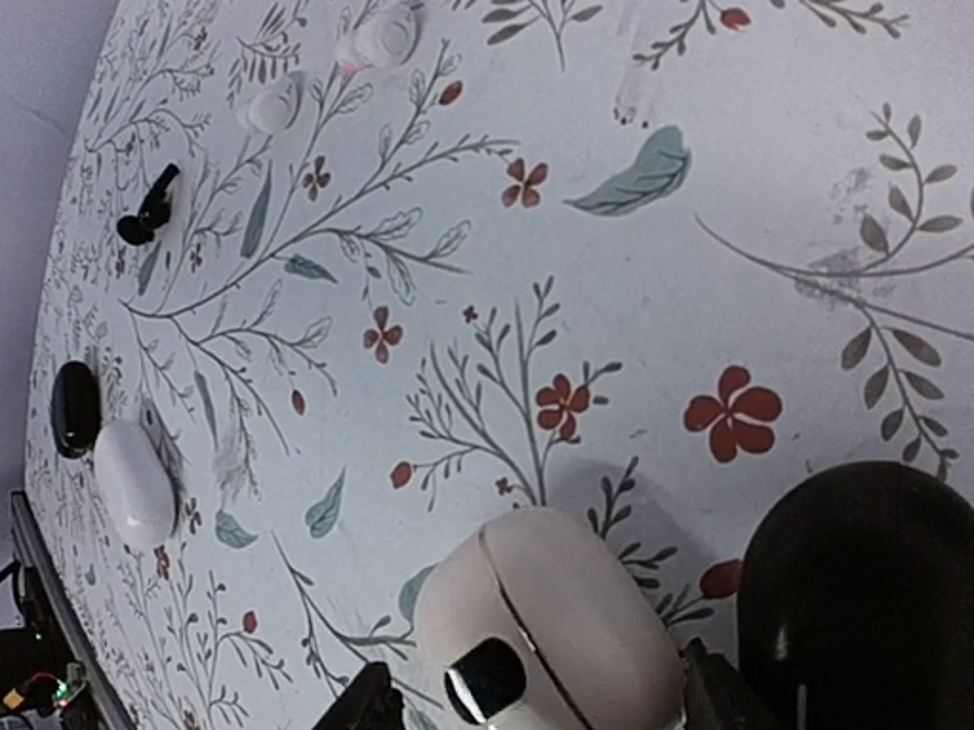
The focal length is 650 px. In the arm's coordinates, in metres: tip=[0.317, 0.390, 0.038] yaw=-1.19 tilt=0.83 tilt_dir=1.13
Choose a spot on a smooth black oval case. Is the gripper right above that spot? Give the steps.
Smooth black oval case: at (868, 593)
Spot straight below the gripper: (555, 682)
Offset right in the image ≈ 0.048 m
Offset up in the image ≈ 0.017 m
Image right, in the arm's axes = (cos(yaw), sin(yaw)) = (cos(-1.19), sin(-1.19)) = (0.372, -0.928)
Image up, in the arm's axes = (-sin(yaw), cos(yaw)) = (0.928, 0.372)
Move = offset right * image right + offset up * image up = 0.048 * (0.372, -0.928) + 0.017 * (0.928, 0.372) = (0.034, -0.038) m
New position = tip + move = (0.317, 0.390) + (0.034, -0.038) = (0.351, 0.352) m
Length of the move = sqrt(0.034^2 + (-0.038)^2) = 0.051 m
Lined up (within 0.02 m)? 0.051 >= 0.02, so no
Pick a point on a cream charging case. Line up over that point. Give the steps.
Cream charging case: at (546, 647)
Spot straight below the gripper: (555, 682)
Offset right in the image ≈ -0.002 m
Offset up in the image ≈ 0.005 m
Image right, in the arm's axes = (cos(yaw), sin(yaw)) = (cos(-1.19), sin(-1.19)) = (0.372, -0.928)
Image up, in the arm's axes = (-sin(yaw), cos(yaw)) = (0.928, 0.372)
Move = offset right * image right + offset up * image up = -0.002 * (0.372, -0.928) + 0.005 * (0.928, 0.372) = (0.004, 0.004) m
New position = tip + move = (0.317, 0.390) + (0.004, 0.004) = (0.321, 0.394) m
Length of the move = sqrt(0.004^2 + 0.004^2) = 0.006 m
Already lined up (within 0.02 m)? 0.006 < 0.02, so yes
